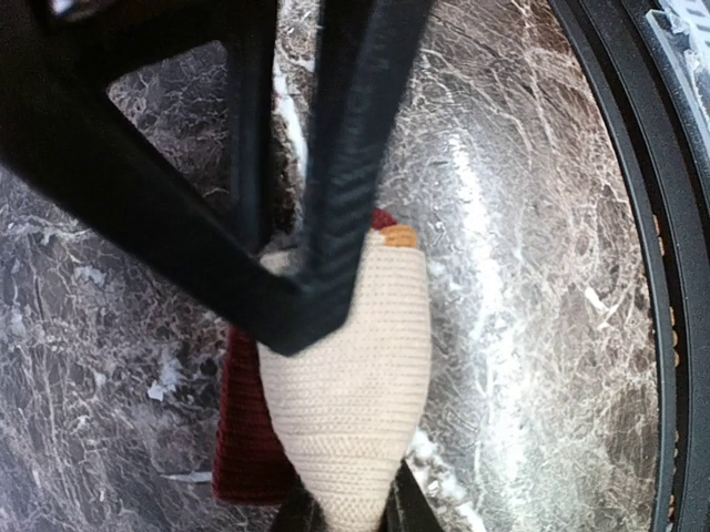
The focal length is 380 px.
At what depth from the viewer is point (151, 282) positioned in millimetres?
115

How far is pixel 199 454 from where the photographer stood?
11.0cm

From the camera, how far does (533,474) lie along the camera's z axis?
10.4cm

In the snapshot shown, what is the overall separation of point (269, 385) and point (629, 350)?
11.9cm

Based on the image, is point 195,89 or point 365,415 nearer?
point 365,415

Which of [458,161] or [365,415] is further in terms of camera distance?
[458,161]

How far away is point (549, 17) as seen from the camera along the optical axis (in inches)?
4.64

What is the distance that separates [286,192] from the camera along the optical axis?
0.380 feet

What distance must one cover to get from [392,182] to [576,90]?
0.083 metres

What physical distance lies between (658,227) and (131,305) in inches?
7.55

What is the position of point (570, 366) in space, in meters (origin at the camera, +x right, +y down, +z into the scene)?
(0.073, 0.032, 0.107)

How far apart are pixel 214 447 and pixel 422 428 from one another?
0.067m

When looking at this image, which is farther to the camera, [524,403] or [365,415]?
[524,403]

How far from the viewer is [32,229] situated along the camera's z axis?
0.394ft

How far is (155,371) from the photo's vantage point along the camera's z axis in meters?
0.113

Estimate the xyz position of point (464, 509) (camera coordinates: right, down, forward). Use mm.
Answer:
(39, 79, 104)

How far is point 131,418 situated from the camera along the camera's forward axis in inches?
4.40

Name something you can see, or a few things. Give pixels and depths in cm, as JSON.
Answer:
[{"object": "table", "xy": [555, 277], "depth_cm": 11.0}, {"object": "dark red cuff", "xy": [239, 443], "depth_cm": 8.3}]
